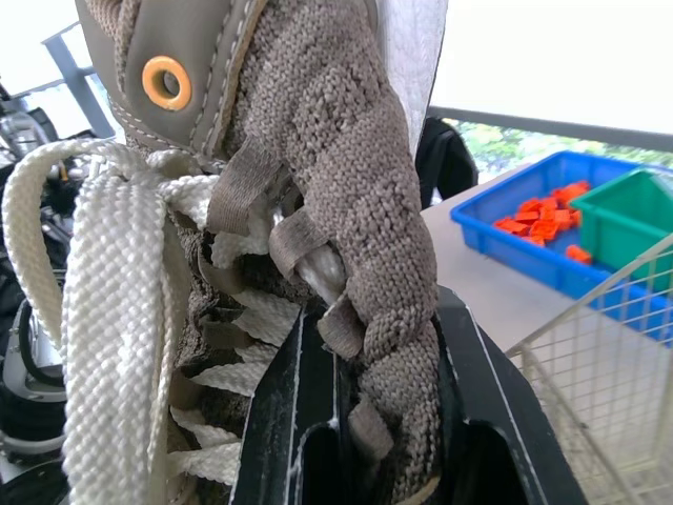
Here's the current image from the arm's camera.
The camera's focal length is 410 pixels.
Question: Depth order question: does the spot at (x=568, y=233) come after the spot at (x=151, y=336) going away from the camera? Reply YES or NO.
Answer: YES

Question: Looking at this photo, what's the depth of the spot at (x=167, y=54)? [inches]
Answer: 2.8

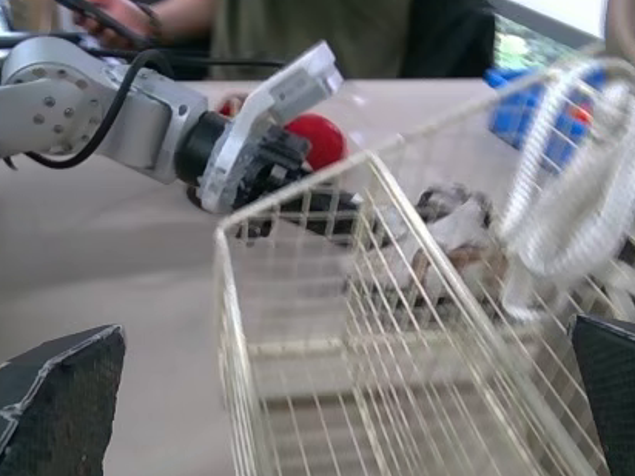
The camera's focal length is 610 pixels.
Question: Depth order question: does the spot at (x=100, y=107) come after the spot at (x=279, y=418) going away from the camera? Reply YES or NO.
Answer: YES

Question: Looking at this photo, what's the depth of the spot at (x=30, y=116)? [inches]
Answer: 13.8

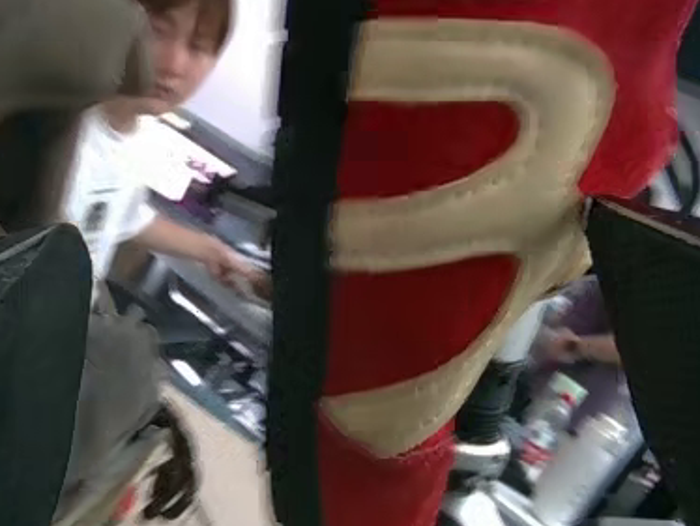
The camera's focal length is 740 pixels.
Question: Looking at this photo, what's the depth of the spot at (x=513, y=257)? [inches]
Answer: 4.4

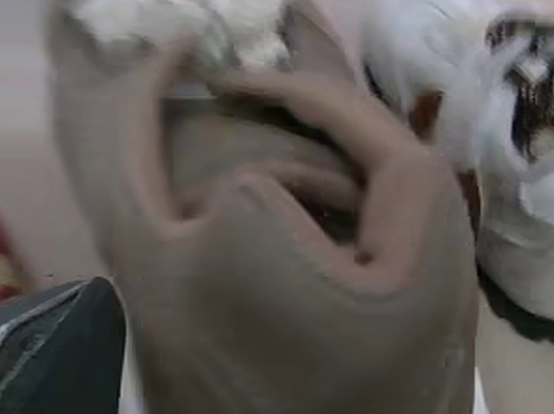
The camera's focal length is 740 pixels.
Question: Looking at this photo, what's the depth of the spot at (x=285, y=264)? [inches]
Answer: 3.5

